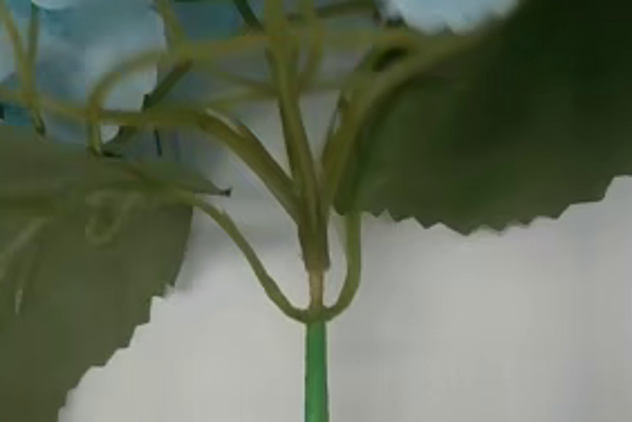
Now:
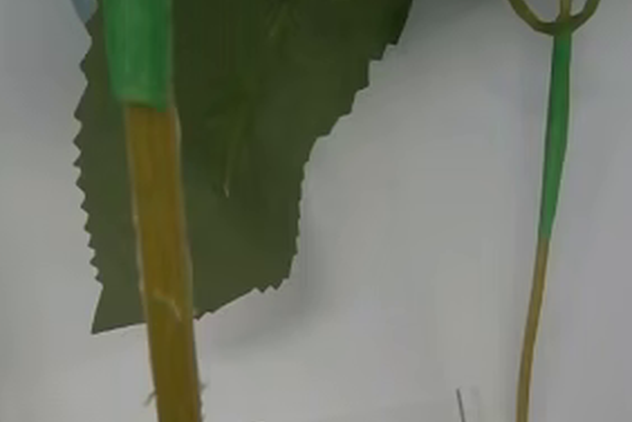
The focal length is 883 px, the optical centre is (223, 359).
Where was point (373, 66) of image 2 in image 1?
[155, 302]
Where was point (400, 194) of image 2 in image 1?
out of view
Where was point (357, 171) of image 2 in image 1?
[134, 405]
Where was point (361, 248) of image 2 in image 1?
out of view
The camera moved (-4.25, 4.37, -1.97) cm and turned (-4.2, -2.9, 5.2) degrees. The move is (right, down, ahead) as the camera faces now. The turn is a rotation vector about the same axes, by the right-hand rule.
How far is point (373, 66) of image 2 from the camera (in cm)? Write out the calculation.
Same point in image 1: (155, 302)
Lens distortion: small
Without the rotation = (155, 302) rotated by (4.2, 2.9, -5.2) degrees = (192, 241)
Shift in x = 192 - 373 = -181 px
Pixels from centre = 192 - 223 = -31 px
Depth = (focal length * move right - pixels from centre * move ahead) / shift = (883 * (-4.25) - (-31) * (-1.97)) / (-181) = (-3752.75 - 61.07) / (-181) = -3813.82 / (-181) = 21.1 cm
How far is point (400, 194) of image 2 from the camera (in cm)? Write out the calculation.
Same point in image 1: out of view, so can't triangulate
Estimated depth ~ 21.7 cm
